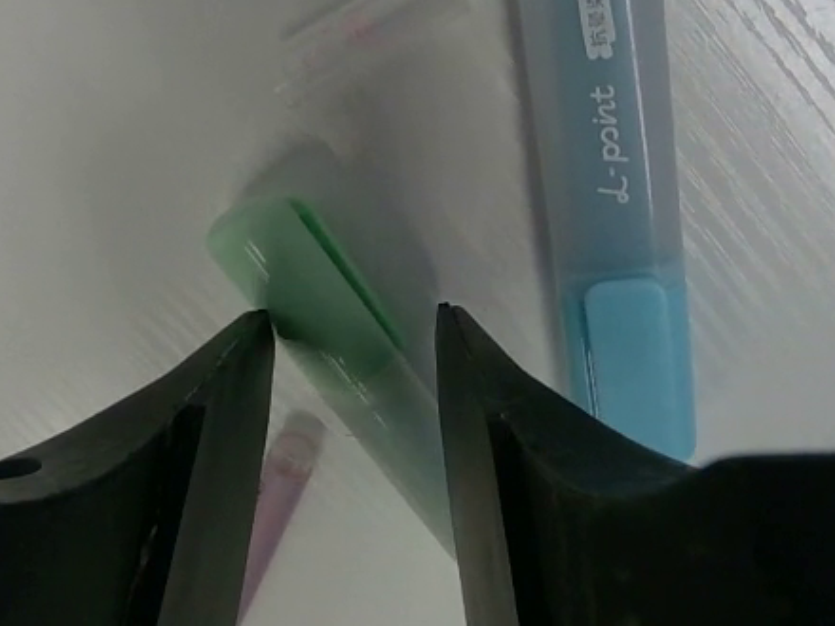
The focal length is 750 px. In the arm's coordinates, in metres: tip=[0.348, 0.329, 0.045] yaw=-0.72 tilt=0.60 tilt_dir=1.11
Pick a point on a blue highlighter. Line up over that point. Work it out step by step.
Blue highlighter: at (604, 220)
Where the gripper would land: (353, 322)
Offset right in the picture ≈ 0.046 m
Offset up in the picture ≈ 0.025 m
Picture right, in the arm's axes = (cos(yaw), sin(yaw)) = (cos(-0.72), sin(-0.72)) = (0.752, -0.659)
Picture up, in the arm's axes = (-sin(yaw), cos(yaw)) = (0.659, 0.752)
Move = offset right × picture right + offset up × picture up = 0.046 × (0.752, -0.659) + 0.025 × (0.659, 0.752) = (0.051, -0.012) m
Goal = tip + move = (0.348, 0.329) + (0.051, -0.012) = (0.399, 0.317) m
Length of the move = √(0.051² + (-0.012)²) = 0.052 m
Lined up before moving (within 0.02 m)? 0.052 ≥ 0.02, so no
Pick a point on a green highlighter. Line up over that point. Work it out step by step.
Green highlighter: at (317, 306)
Where the gripper would land: (353, 322)
Offset right in the picture ≈ -0.006 m
Offset up in the picture ≈ 0.005 m
Picture right, in the arm's axes = (cos(yaw), sin(yaw)) = (cos(-0.72), sin(-0.72)) = (0.752, -0.659)
Picture up, in the arm's axes = (-sin(yaw), cos(yaw)) = (0.659, 0.752)
Move = offset right × picture right + offset up × picture up = -0.006 × (0.752, -0.659) + 0.005 × (0.659, 0.752) = (-0.001, 0.008) m
Goal = tip + move = (0.348, 0.329) + (-0.001, 0.008) = (0.347, 0.337) m
Length of the move = √((-0.001)² + 0.008²) = 0.008 m
Lined up before moving (within 0.02 m)? 0.008 < 0.02, so yes
